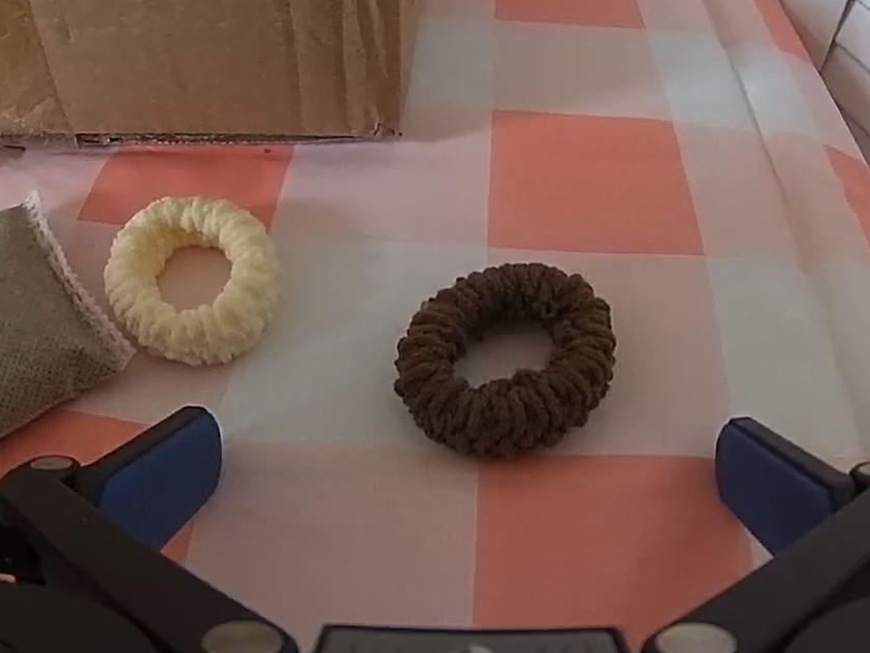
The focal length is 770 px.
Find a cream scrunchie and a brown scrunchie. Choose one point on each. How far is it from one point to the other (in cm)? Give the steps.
Cream scrunchie: pixel (225, 328), depth ~ 16.0 cm
Brown scrunchie: pixel (523, 411), depth ~ 14.7 cm
Difference in the image plane ~ 6.5 cm
Depth difference = 16.0 - 14.7 = 1.3 cm
Distance = sqrt(difference in the image plane**2 + depth difference**2) = sqrt(6.5**2 + 1.3**2) = 6.6 cm
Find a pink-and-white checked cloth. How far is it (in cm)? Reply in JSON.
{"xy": [620, 113], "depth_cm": 23.4}
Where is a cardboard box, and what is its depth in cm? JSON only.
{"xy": [93, 10], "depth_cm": 17.3}
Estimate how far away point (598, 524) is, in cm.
14.2
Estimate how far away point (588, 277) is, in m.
0.19
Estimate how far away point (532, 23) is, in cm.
26.8
